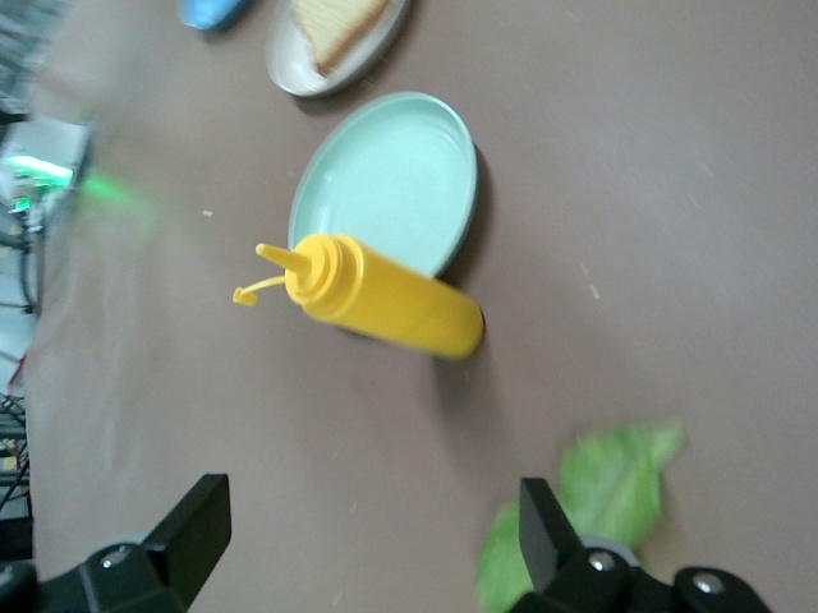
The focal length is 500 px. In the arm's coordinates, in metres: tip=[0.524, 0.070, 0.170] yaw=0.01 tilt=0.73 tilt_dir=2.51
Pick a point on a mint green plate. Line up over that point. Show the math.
Mint green plate: at (390, 179)
Going straight down, the gripper lands at: (558, 472)
Offset right in the image ~ -0.128 m
Offset up in the image ~ 0.248 m
Image right, in the arm's axes = (cos(yaw), sin(yaw)) = (cos(0.01), sin(0.01)) = (1.000, 0.010)
Image up, in the arm's axes = (-sin(yaw), cos(yaw)) = (-0.010, 1.000)
Move = offset right * image right + offset up * image up = -0.128 * (1.000, 0.010) + 0.248 * (-0.010, 1.000) = (-0.130, 0.247) m
New position = tip + move = (0.524, 0.070) + (-0.130, 0.247) = (0.394, 0.317) m
Distance to move = sqrt((-0.130)**2 + 0.247**2) = 0.279 m
Lined up before moving (within 0.02 m)? 0.279 >= 0.02, so no
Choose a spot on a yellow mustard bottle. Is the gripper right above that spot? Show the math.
Yellow mustard bottle: at (348, 286)
Going straight down, the gripper lands at: (558, 472)
Offset right in the image ~ -0.051 m
Offset up in the image ~ 0.094 m
Image right, in the arm's axes = (cos(yaw), sin(yaw)) = (cos(0.01), sin(0.01)) = (1.000, 0.010)
Image up, in the arm's axes = (-sin(yaw), cos(yaw)) = (-0.010, 1.000)
Move = offset right * image right + offset up * image up = -0.051 * (1.000, 0.010) + 0.094 * (-0.010, 1.000) = (-0.052, 0.093) m
New position = tip + move = (0.524, 0.070) + (-0.052, 0.093) = (0.472, 0.163) m
Distance to move = sqrt((-0.052)**2 + 0.093**2) = 0.107 m
Lined up (within 0.02 m)? 0.107 >= 0.02, so no
